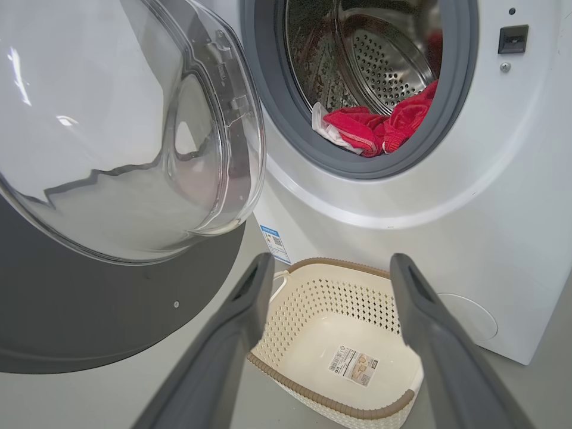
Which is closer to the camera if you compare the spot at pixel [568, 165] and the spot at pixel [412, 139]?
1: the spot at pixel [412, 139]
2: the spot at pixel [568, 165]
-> 2
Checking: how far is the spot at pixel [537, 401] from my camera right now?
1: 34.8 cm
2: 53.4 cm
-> 1
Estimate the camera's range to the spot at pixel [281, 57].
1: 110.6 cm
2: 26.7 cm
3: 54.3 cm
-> 3
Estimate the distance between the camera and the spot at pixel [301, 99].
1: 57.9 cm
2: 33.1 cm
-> 1
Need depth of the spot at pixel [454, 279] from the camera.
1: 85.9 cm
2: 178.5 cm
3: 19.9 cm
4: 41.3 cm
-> 4
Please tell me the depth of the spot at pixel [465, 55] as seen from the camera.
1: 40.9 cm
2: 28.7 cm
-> 2
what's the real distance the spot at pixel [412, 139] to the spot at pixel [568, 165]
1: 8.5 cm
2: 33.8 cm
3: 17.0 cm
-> 3
